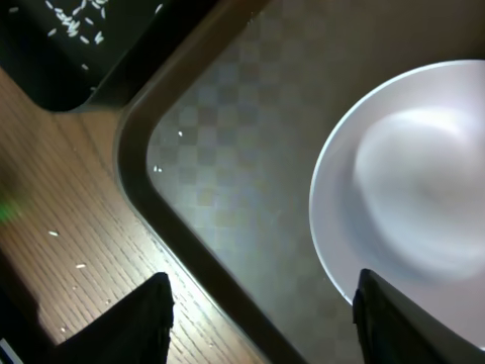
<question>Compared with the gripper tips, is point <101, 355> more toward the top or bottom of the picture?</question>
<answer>bottom</answer>
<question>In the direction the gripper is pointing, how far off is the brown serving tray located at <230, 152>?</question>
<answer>11.5 cm</answer>
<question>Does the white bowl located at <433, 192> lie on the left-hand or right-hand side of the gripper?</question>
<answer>right</answer>
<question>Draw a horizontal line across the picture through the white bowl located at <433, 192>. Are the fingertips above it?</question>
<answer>no</answer>
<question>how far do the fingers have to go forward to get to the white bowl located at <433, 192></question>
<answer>8.8 cm</answer>
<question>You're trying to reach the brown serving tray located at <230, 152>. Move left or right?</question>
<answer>left</answer>
